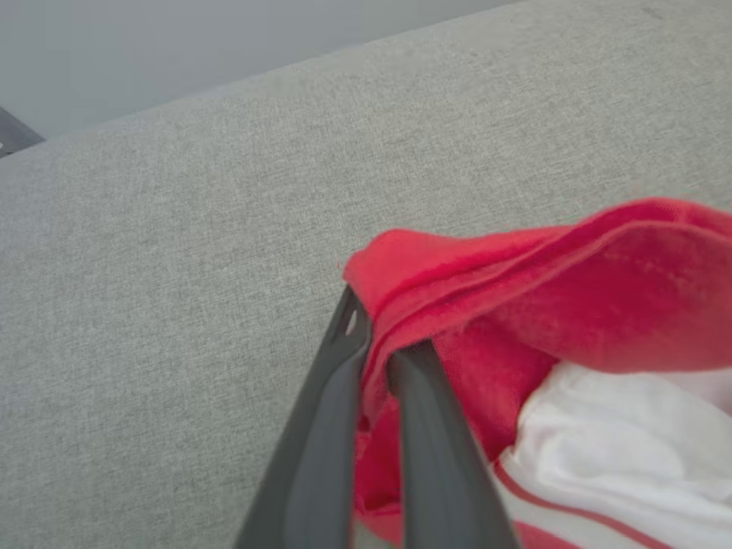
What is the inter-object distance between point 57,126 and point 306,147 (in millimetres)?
476

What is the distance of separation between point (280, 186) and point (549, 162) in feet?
0.45

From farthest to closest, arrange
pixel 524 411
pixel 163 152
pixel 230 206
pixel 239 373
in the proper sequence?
pixel 163 152, pixel 230 206, pixel 239 373, pixel 524 411

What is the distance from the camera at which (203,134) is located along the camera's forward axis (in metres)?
0.22

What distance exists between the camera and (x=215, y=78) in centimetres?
44.3

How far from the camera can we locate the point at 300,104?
0.714ft

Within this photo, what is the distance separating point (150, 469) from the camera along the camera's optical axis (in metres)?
0.15

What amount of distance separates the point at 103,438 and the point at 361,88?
0.727 feet

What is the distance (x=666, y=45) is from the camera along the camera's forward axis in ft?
0.69

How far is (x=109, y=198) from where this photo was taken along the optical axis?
20.3 centimetres

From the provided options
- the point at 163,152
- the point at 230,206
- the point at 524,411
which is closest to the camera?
the point at 524,411

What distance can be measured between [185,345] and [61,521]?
0.284ft

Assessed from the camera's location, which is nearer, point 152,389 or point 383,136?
point 152,389

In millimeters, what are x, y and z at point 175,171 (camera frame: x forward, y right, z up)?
(205, -107, 58)

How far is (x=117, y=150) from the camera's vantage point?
0.22 m

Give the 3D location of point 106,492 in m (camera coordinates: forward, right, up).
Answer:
(0.152, -0.108, -0.091)

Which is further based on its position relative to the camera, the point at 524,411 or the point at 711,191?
the point at 711,191

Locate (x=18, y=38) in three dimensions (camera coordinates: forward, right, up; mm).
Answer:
(353, -361, 245)

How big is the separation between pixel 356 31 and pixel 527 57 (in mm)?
287

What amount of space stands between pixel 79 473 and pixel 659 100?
337 millimetres

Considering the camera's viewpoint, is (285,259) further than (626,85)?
No

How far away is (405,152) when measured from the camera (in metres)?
0.19

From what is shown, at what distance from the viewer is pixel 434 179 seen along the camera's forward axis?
0.19m
